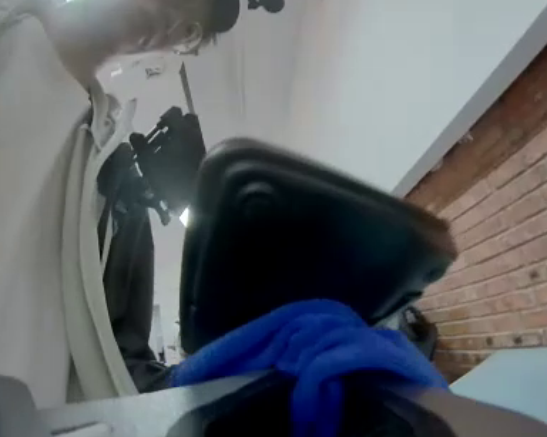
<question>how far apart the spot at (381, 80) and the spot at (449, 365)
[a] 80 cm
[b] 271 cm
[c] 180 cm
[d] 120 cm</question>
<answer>[d] 120 cm</answer>
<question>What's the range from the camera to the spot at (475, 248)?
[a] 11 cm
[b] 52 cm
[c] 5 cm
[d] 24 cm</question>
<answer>[b] 52 cm</answer>
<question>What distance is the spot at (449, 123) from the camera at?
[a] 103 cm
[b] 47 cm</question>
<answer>[b] 47 cm</answer>
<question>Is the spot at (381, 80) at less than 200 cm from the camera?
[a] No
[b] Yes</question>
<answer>[b] Yes</answer>
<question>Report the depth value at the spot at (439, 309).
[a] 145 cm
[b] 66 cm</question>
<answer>[b] 66 cm</answer>
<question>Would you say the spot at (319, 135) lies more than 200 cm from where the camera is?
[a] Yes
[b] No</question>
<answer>[b] No</answer>
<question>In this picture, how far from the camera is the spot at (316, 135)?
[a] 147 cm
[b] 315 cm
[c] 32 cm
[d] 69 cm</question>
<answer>[a] 147 cm</answer>
